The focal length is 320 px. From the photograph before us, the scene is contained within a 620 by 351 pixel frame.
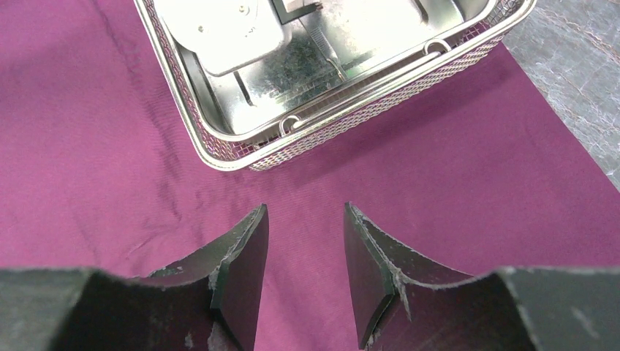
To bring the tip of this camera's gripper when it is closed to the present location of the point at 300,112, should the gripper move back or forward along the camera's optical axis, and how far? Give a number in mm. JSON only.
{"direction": "forward", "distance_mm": 70}

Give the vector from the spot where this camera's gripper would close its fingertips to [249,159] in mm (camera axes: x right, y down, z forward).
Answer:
(-37, -28, 60)

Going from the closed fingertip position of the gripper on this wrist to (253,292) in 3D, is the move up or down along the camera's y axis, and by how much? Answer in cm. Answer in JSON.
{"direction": "down", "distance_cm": 2.0}

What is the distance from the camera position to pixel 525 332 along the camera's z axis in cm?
3.0

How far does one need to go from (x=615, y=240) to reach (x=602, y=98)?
0.114 m

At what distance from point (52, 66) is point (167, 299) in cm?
38.7

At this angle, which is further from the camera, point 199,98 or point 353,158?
point 353,158

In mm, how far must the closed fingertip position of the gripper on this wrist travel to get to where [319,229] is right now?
120

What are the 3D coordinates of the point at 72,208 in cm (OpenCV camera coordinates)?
(-22.3, 3.0, 29.5)

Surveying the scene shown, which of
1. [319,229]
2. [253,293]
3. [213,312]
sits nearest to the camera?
[213,312]

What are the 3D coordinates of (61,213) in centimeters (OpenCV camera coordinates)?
(-23.3, 3.5, 29.6)

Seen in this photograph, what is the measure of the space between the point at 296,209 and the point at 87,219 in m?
0.197

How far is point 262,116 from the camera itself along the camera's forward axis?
279 millimetres

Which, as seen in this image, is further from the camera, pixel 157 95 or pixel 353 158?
pixel 157 95

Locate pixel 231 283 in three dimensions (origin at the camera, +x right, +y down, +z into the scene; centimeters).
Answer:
(-1.8, 2.5, 7.3)

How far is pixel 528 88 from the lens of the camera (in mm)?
261

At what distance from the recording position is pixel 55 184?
301mm

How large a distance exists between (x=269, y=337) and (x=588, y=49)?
1.173 feet

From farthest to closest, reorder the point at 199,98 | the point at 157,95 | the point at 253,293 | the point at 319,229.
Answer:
1. the point at 157,95
2. the point at 319,229
3. the point at 199,98
4. the point at 253,293

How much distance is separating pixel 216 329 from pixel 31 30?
421 millimetres

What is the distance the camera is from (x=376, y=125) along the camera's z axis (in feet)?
0.889

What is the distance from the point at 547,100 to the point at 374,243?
0.256 metres

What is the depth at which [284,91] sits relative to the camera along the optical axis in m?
0.282

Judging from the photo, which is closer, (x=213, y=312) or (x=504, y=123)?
(x=213, y=312)

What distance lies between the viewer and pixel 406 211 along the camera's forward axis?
0.851 feet

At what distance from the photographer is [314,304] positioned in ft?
0.848

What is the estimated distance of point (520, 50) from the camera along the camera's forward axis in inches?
10.53
